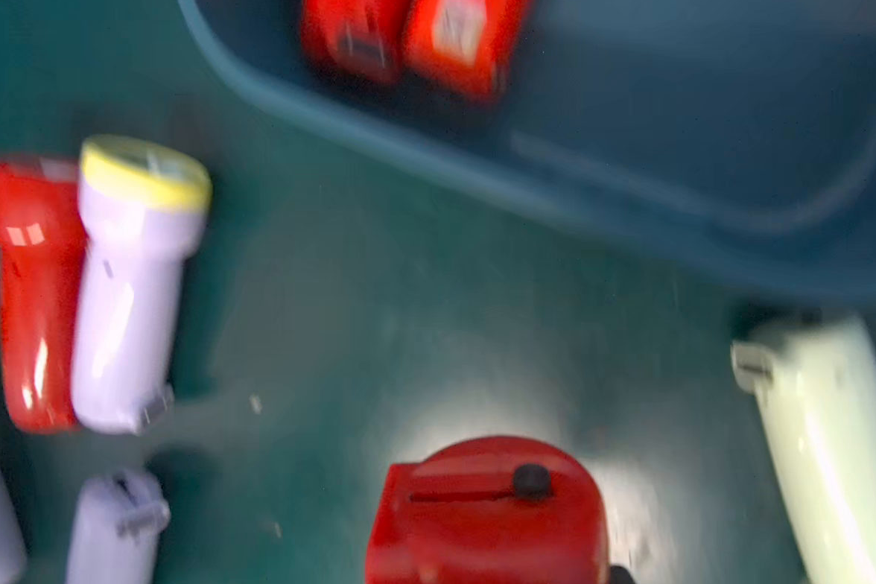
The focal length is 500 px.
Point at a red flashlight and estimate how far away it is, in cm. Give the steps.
Position in the image: (26, 188)
Opposite edges: (25, 156), (60, 430)
Size in the image = √((60 - 25)² + (430 - 156)²) = 276 px
Actual size ≈ 11.9 cm
Depth = focal length × actual size / size in the image = 500 × 11.9 / 276 = 21.6 cm
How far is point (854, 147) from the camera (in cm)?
17.2
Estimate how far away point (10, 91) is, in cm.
25.3
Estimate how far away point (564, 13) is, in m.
0.187
